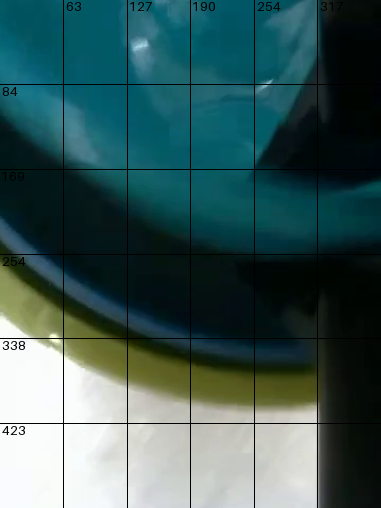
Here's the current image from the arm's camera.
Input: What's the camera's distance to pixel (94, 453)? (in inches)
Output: 5.5 inches.
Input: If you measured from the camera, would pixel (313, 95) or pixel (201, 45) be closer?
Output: Pixel (313, 95).
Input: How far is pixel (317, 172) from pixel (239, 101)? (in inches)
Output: 3.1 inches.
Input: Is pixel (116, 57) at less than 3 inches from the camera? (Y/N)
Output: N.
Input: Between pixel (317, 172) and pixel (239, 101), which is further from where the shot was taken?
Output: Pixel (239, 101).
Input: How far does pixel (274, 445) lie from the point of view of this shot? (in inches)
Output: 6.0 inches.
